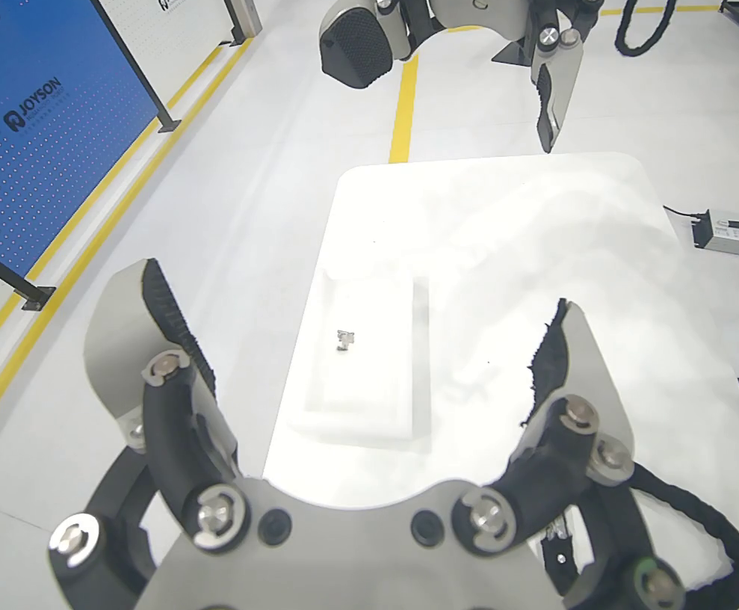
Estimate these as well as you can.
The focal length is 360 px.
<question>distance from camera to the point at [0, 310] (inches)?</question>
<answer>65.7</answer>
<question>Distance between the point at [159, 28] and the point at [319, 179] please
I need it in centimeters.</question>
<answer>186.5</answer>
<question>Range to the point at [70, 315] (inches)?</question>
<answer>62.2</answer>
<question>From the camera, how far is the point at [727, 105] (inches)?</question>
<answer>63.3</answer>
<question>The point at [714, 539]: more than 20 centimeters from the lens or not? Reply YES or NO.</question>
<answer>YES</answer>
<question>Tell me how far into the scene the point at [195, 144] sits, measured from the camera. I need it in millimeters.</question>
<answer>2236</answer>
